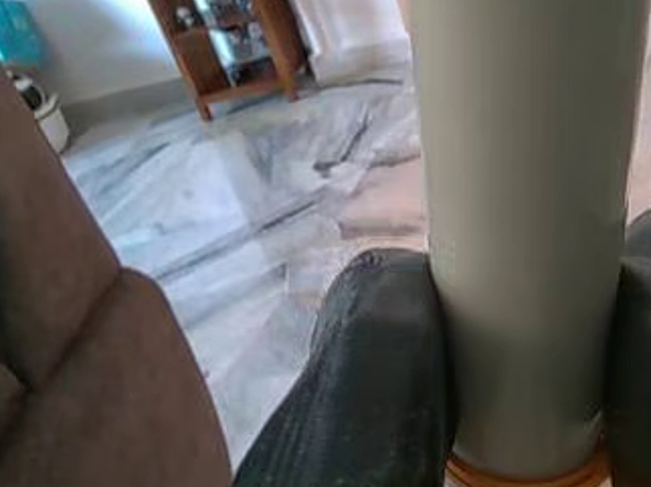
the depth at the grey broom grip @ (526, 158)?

Looks like 7.1 cm.

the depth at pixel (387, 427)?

Looks like 6.5 cm.

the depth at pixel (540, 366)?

Looks like 8.5 cm.

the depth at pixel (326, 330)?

Looks like 8.2 cm.

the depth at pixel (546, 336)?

Looks like 8.2 cm.

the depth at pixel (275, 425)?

Looks like 6.9 cm.

